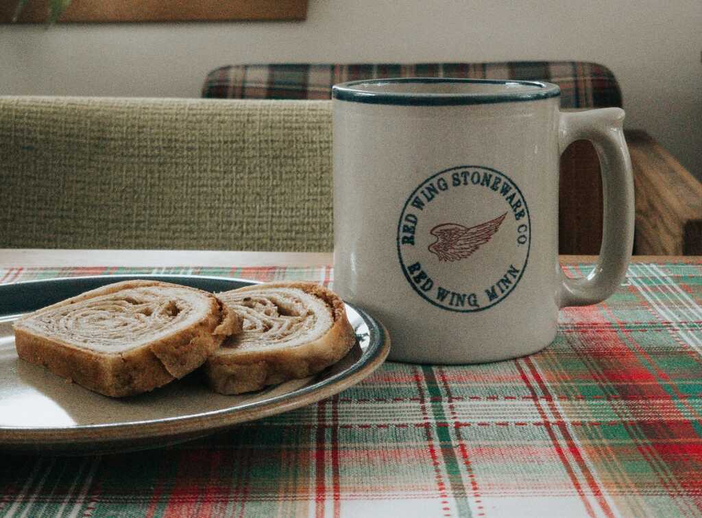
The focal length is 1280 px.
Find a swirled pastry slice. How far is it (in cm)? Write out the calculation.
Location: (126, 335)
Opposite edges: (17, 346), (240, 322)
Apparent span = √((240 − 17)² + (346 − 322)²) = 224 px
Physical span ≈ 8.5 cm
Distance from the camera = focal length × physical span / apparent span = 1280 × 8.5 / 224 = 48.6 cm
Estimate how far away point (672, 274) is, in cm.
66.5
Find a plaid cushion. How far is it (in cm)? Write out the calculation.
Location: (328, 75)
Opposite edges: (205, 81), (615, 81)
Apparent span = 615 − 205 = 410 px
Physical span ≈ 45.0 cm
Distance from the camera = focal length × physical span / apparent span = 1280 × 45.0 / 410 = 140.5 cm
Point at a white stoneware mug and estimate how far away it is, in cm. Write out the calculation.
Location: (467, 213)
Opposite edges: (334, 88), (589, 304)
Apparent span = √((589 − 334)² + (304 − 88)²) = 334 px
Physical span ≈ 13.3 cm
Distance from the camera = focal length × physical span / apparent span = 1280 × 13.3 / 334 = 51.0 cm
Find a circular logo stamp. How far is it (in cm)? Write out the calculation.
Location: (465, 238)
Opposite edges: (448, 310), (480, 167)
Apparent span = √((480 − 448)² + (310 − 167)²) = 147 px
Physical span ≈ 5.8 cm
Distance from the camera = focal length × physical span / apparent span = 1280 × 5.8 / 147 = 50.5 cm
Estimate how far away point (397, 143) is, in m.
0.503
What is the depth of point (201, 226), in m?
0.943
